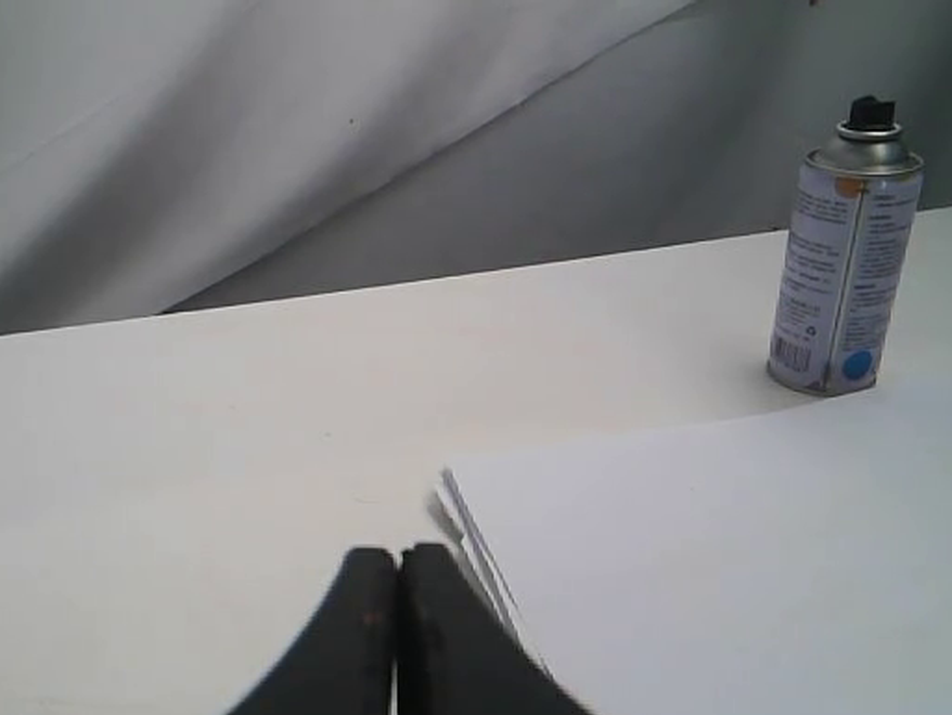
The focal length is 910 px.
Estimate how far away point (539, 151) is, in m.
1.100
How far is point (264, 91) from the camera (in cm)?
95.4
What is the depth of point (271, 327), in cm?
69.1
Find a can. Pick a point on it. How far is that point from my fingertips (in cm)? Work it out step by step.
Where the fingertips would meet: pixel (403, 648), depth ≈ 12.0 cm
Can: pixel (845, 260), depth ≈ 49.6 cm
Ahead = object depth - fingertip depth = 49.6 - 12.0 = 37.6 cm
Right of the fingertips ≈ 24.3 cm
Down from the fingertips ≈ -10.9 cm
Distance = √(ahead² + right² + down²) = √(37.6² + 24.3² + (-10.9)²) = 46.1 cm
